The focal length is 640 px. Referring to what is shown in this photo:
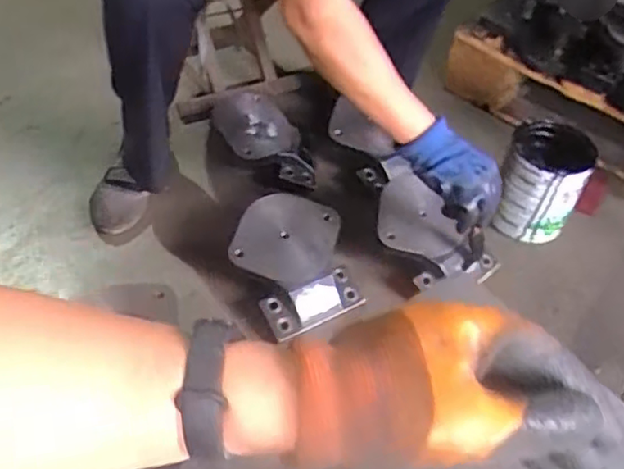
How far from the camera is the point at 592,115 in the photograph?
1143mm

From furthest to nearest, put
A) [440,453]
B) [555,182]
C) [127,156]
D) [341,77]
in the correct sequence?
[127,156] → [555,182] → [341,77] → [440,453]

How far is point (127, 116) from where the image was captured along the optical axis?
3.188ft

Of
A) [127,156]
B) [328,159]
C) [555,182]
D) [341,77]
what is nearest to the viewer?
[341,77]

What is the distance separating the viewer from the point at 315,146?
3.678ft

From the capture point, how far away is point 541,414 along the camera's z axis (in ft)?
0.854

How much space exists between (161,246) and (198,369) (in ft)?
2.484

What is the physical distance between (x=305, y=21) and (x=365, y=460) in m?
0.559

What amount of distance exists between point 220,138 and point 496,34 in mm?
534

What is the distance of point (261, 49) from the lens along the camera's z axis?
1.214 m

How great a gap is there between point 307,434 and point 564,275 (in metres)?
0.835

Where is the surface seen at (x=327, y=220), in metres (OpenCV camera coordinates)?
(0.022, -0.021, 0.928)

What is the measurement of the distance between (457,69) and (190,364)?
111.0cm

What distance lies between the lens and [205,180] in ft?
3.657

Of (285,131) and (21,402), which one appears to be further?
(285,131)

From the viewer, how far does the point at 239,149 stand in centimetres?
104.3

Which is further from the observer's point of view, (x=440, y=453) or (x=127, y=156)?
(x=127, y=156)

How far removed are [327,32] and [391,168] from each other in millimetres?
388

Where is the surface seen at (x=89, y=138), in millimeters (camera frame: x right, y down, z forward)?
(-391, -169, 1117)

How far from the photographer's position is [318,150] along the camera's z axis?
1.121 m

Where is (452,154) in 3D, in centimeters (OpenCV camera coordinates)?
(17.2, -9.8, 78.0)

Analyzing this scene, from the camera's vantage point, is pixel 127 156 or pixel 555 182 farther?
pixel 127 156

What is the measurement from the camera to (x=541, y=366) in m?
0.284
